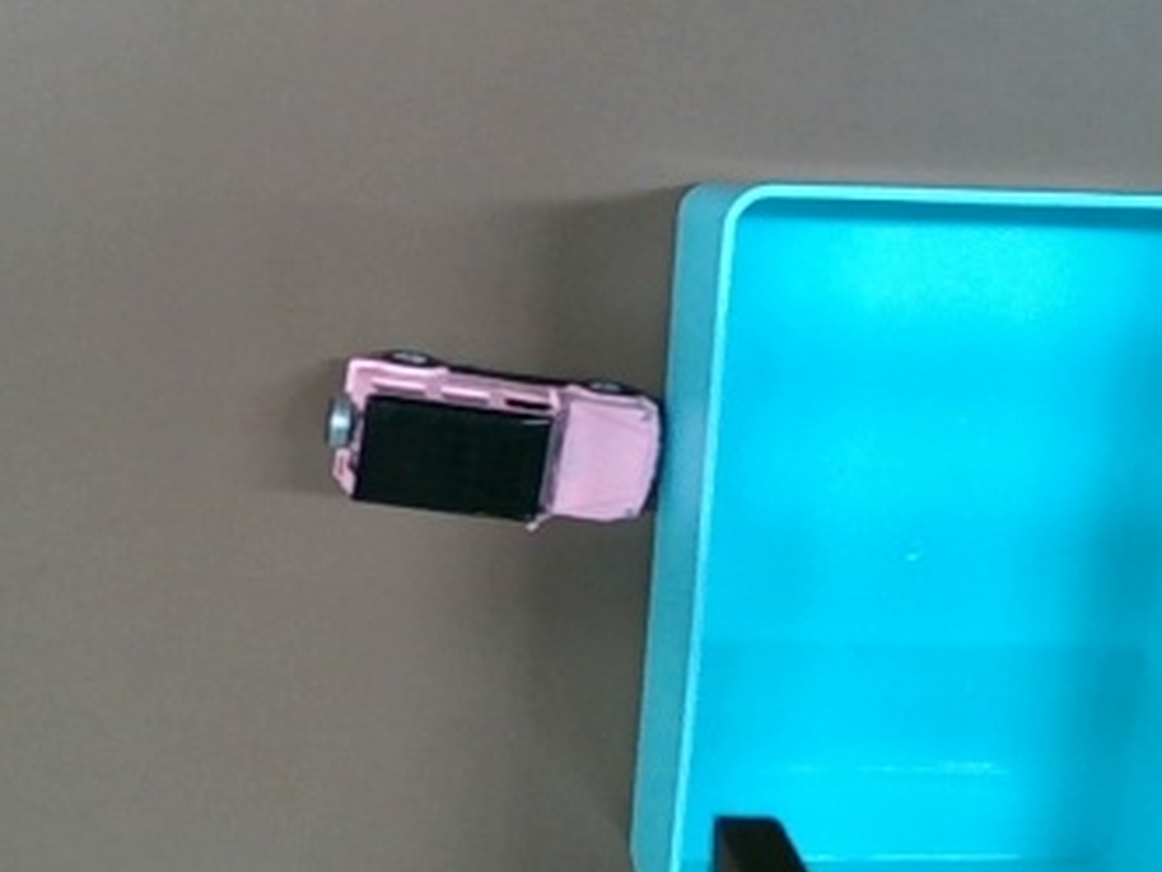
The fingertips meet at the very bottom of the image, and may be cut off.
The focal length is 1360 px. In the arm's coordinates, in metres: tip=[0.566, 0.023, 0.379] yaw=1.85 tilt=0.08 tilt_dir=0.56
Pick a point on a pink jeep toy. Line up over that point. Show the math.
Pink jeep toy: at (425, 436)
Going straight down, the gripper lands at: (355, 309)
Offset right in the picture ~ 0.026 m
Offset up in the picture ~ -0.042 m
Picture right, in the arm's axes = (cos(yaw), sin(yaw)) = (cos(1.85), sin(1.85)) = (-0.276, 0.961)
Picture up, in the arm's axes = (-sin(yaw), cos(yaw)) = (-0.961, -0.276)
Move = offset right * picture right + offset up * picture up = 0.026 * (-0.276, 0.961) + (-0.042) * (-0.961, -0.276) = (0.033, 0.037) m
Goal = tip + move = (0.566, 0.023) + (0.033, 0.037) = (0.599, 0.060) m
Length of the move = sqrt(0.033**2 + 0.037**2) = 0.050 m
Lined up before moving (within 0.02 m)? 0.050 >= 0.02, so no
